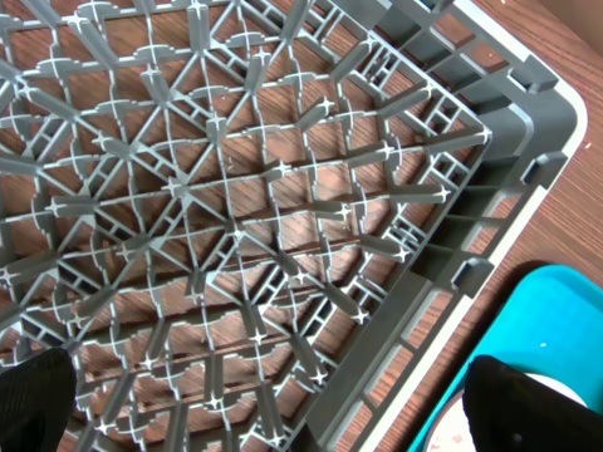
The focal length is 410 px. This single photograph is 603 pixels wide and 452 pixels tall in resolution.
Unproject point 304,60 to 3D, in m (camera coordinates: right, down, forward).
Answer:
(0.002, -0.145, 0.360)

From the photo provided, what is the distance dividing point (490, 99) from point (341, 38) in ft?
0.456

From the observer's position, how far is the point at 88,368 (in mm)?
341

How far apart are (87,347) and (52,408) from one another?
29.7 centimetres

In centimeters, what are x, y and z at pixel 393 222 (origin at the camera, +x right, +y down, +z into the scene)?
(8.1, -0.3, 37.1)

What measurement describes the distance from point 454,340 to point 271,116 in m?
0.280

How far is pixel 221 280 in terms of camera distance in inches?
13.89

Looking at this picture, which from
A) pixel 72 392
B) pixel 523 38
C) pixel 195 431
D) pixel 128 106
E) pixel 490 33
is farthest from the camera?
pixel 523 38

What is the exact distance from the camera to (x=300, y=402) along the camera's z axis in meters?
0.380

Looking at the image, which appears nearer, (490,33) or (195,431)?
(490,33)

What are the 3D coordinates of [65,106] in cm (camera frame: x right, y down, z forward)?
(-18.6, -9.5, 30.7)

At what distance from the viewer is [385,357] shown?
0.322 m

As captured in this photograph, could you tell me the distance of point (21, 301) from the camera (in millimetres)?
325

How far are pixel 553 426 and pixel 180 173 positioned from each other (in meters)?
0.316

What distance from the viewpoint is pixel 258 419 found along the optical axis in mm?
352

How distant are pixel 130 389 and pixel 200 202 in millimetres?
172

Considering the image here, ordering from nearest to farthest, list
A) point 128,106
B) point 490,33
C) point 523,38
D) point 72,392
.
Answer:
point 72,392, point 490,33, point 128,106, point 523,38

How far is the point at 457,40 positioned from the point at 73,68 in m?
0.307

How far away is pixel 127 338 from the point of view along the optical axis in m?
0.337

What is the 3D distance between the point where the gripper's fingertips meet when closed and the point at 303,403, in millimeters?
313

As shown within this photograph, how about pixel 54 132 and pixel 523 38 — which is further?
pixel 523 38

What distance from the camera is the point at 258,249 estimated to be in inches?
14.03

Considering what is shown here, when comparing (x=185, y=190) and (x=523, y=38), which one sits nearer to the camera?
(x=185, y=190)

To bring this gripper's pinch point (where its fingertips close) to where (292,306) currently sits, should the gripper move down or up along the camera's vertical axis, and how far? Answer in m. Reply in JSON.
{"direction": "down", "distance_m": 0.037}

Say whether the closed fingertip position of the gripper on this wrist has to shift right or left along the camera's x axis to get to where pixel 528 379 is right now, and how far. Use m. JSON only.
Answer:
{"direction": "right", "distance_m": 0.052}

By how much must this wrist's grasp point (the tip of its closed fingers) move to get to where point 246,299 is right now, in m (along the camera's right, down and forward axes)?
(-0.040, 0.030, 0.259)

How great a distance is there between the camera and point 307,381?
367 millimetres
